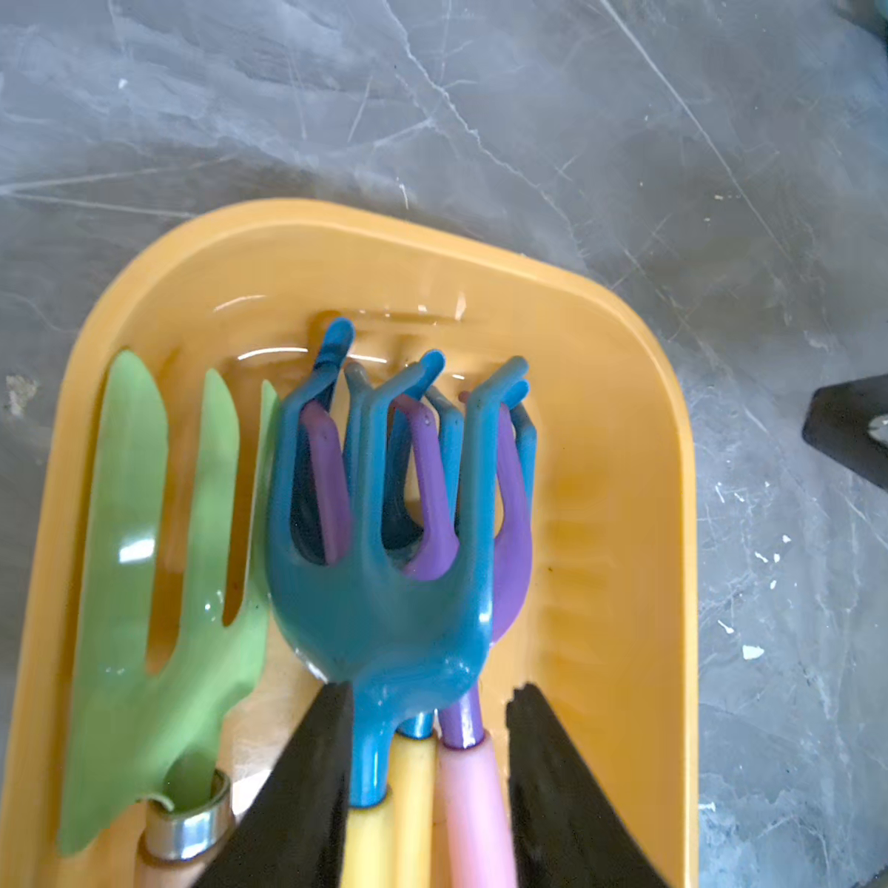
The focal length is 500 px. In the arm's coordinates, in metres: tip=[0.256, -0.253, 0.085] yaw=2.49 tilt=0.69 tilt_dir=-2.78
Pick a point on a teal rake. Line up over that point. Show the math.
Teal rake: at (383, 607)
Spot straight below the gripper: (383, 671)
Offset right in the image ≈ 0.002 m
Offset up in the image ≈ 0.012 m
Image right, in the arm's axes = (cos(yaw), sin(yaw)) = (cos(2.49), sin(2.49)) = (-0.795, 0.606)
Image up, in the arm's axes = (-sin(yaw), cos(yaw)) = (-0.606, -0.795)
Move = offset right · image right + offset up · image up = 0.002 · (-0.795, 0.606) + 0.012 · (-0.606, -0.795) = (-0.009, -0.008) m
New position = tip + move = (0.256, -0.253) + (-0.009, -0.008) = (0.247, -0.261) m
Distance to move = √((-0.009)² + (-0.008)²) = 0.012 m
Lined up already (within 0.02 m)? 0.012 < 0.02, so yes
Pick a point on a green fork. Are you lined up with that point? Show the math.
Green fork: at (138, 585)
Spot straight below the gripper: (383, 671)
Offset right in the image ≈ -0.051 m
Offset up in the image ≈ 0.021 m
Image right, in the arm's axes = (cos(yaw), sin(yaw)) = (cos(2.49), sin(2.49)) = (-0.795, 0.606)
Image up, in the arm's axes = (-sin(yaw), cos(yaw)) = (-0.606, -0.795)
Move = offset right · image right + offset up · image up = -0.051 · (-0.795, 0.606) + 0.021 · (-0.606, -0.795) = (0.028, -0.048) m
New position = tip + move = (0.256, -0.253) + (0.028, -0.048) = (0.284, -0.301) m
Distance to move = √(0.028² + (-0.048)²) = 0.056 m
Lined up (within 0.02 m)? 0.056 ≥ 0.02, so no
